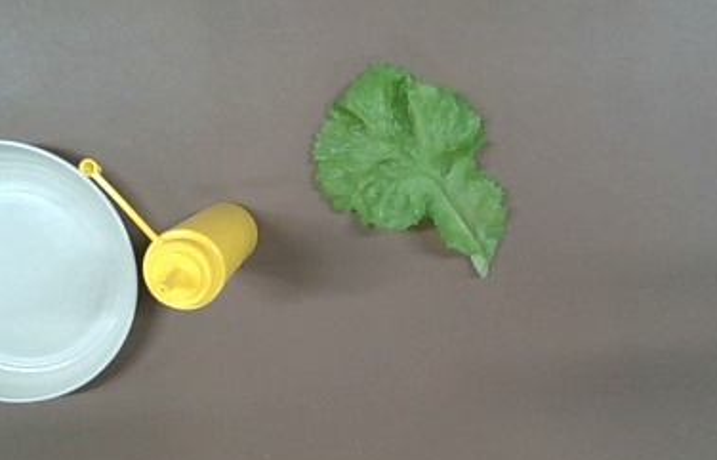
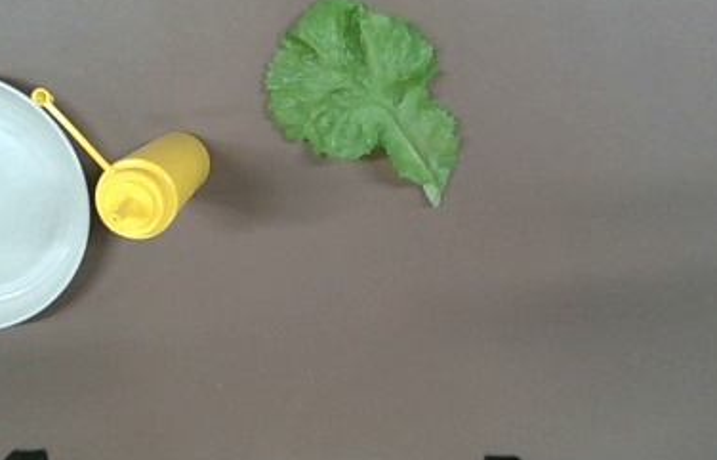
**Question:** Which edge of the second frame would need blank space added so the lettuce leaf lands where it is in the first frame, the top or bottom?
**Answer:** top

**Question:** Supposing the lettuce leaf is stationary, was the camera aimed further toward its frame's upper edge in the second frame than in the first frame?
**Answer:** no

